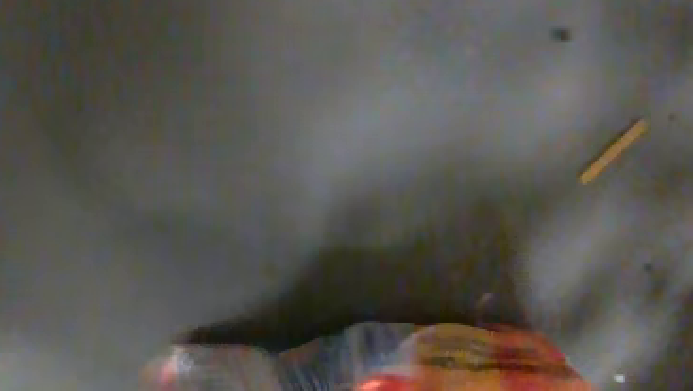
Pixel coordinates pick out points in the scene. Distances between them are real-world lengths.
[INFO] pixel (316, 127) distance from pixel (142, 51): 0.04 metres
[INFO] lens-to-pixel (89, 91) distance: 0.10 metres
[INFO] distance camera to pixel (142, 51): 0.11 metres
